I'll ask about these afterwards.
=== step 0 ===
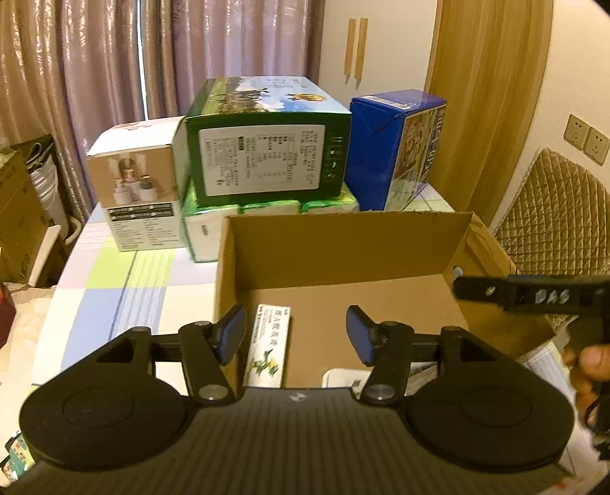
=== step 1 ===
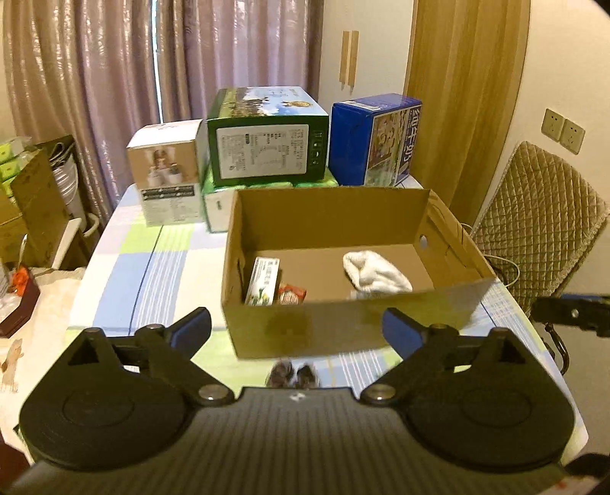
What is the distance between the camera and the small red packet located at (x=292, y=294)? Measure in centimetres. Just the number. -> 43.8
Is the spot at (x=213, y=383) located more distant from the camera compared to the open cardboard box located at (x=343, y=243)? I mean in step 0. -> No
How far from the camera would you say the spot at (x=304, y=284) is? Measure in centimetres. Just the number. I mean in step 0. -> 39.8
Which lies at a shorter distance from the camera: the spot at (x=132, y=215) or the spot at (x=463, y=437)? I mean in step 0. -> spot at (x=463, y=437)
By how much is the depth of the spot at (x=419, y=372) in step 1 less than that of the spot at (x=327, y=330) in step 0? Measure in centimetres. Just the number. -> 29.2
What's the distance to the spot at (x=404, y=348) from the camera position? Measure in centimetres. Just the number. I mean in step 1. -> 11.1
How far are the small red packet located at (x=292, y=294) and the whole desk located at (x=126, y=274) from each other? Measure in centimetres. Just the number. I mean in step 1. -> 31.2
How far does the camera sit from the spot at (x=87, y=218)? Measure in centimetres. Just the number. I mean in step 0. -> 129.3
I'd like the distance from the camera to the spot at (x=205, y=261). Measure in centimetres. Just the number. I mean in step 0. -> 43.9
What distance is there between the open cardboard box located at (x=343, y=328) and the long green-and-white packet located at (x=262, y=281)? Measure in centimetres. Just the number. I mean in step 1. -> 14.2
